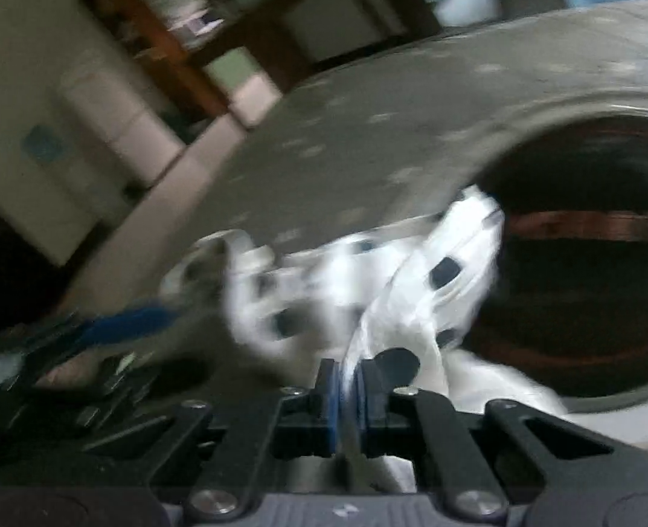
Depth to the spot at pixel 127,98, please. Around 12.2ft
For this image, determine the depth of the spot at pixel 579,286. Around 0.7ft
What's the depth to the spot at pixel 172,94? Around 14.1ft
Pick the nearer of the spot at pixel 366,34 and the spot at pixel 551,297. The spot at pixel 551,297
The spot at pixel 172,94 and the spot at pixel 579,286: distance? Around 15.6ft
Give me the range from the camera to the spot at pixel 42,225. Around 12.3ft
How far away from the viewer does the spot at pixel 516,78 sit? Around 1.3ft
